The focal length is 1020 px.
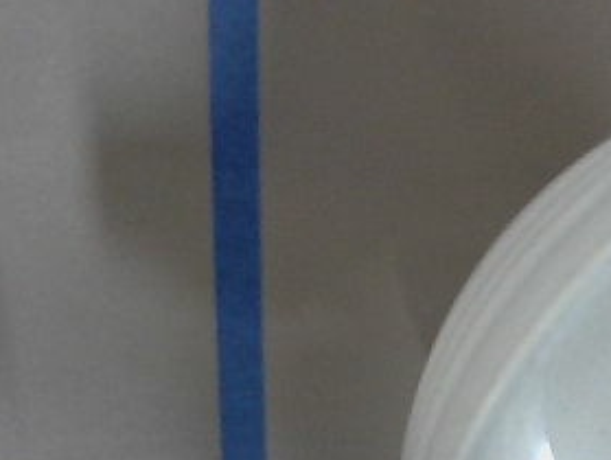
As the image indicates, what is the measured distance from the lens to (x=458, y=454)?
0.131 m

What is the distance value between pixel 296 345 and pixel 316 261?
19 mm

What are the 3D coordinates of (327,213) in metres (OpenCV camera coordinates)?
(0.005, -0.004, 0.215)

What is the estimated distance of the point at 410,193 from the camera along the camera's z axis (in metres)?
0.215

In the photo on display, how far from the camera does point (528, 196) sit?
21.8 centimetres

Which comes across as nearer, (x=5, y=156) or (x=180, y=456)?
(x=5, y=156)

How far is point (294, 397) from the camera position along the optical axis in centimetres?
22.6

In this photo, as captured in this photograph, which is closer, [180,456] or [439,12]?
[439,12]

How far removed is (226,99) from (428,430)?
0.286 ft

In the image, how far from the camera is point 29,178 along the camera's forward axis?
20.6 centimetres

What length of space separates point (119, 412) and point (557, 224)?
0.115 m

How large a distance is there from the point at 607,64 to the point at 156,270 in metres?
0.104

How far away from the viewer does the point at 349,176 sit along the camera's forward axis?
213 millimetres

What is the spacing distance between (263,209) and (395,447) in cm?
6.3

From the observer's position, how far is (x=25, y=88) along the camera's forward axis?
20.1 centimetres

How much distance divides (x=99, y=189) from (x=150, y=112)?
19 millimetres

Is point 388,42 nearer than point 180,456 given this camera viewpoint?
Yes

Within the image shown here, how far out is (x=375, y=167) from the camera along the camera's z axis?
213mm

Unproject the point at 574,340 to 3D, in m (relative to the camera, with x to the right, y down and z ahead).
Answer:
(0.053, 0.022, 0.201)

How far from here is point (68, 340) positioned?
0.711 ft

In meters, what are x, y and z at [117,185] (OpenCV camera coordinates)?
(-0.039, -0.009, 0.208)
